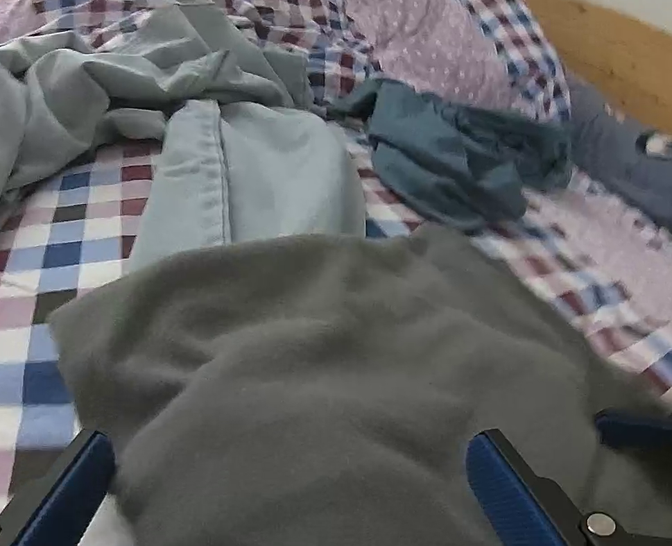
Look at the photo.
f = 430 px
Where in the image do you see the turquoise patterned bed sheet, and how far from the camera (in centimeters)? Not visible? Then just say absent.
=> absent
At which pixel can you see the grey fleece garment, and how far away, in centimeters? Not visible? Then just say absent.
=> (x=331, y=387), 11.9 cm
At which pixel can you see a crumpled light blue garment, and how far away, in centimeters? Not visible? Then just say absent.
=> (x=53, y=130), 27.1 cm
What distance is the checked bed sheet @ (x=5, y=331) from the camera at? Reply in plain English. Not visible? Then just say absent.
=> About 16.1 cm from the camera.
Say which is nearer to the lens: pixel (x=222, y=276) or pixel (x=605, y=302). Reply in plain English.
=> Looks like pixel (x=222, y=276).
